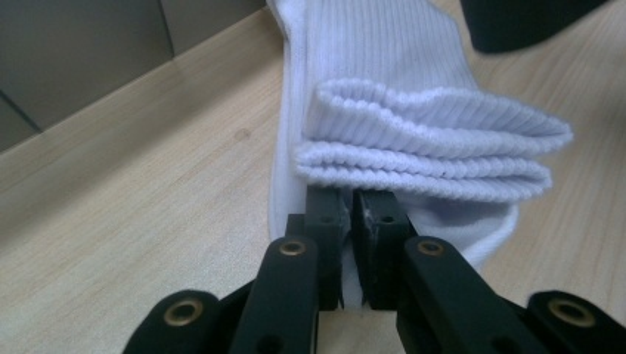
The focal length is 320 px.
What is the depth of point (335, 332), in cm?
9.8
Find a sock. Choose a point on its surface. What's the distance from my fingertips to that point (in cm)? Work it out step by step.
Where the fingertips would meet: pixel (340, 197), depth ≈ 11.4 cm
Sock: pixel (391, 126), depth ≈ 7.8 cm
Forward = object depth − fingertip depth = 7.8 − 11.4 = -3.6 cm
Right of the fingertips ≈ 0.9 cm
Down from the fingertips ≈ -2.0 cm
Total distance = √(forward² + right² + down²) = √((-3.6)² + 0.9² + (-2.0)²) = 4.2 cm
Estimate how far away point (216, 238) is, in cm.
10.9
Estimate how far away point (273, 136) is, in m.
0.132
